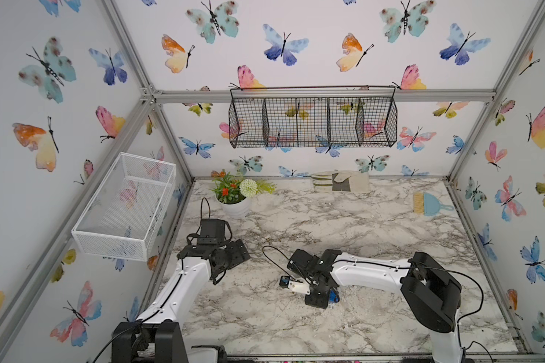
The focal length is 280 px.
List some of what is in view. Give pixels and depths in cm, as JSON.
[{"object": "folded beige cloth", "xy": [346, 181], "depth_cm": 122.3}, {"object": "potted flower plant", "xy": [233, 194], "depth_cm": 98.6}]
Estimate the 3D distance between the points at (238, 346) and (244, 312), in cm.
9.7
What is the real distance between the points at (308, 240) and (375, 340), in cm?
39.4
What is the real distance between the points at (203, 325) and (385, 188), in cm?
86.6
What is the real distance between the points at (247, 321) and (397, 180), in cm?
84.1
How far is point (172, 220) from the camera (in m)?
1.150
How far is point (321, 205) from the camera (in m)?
1.145
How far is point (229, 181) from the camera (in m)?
0.996
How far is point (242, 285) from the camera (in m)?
0.920
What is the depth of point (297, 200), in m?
1.159
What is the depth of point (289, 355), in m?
0.804
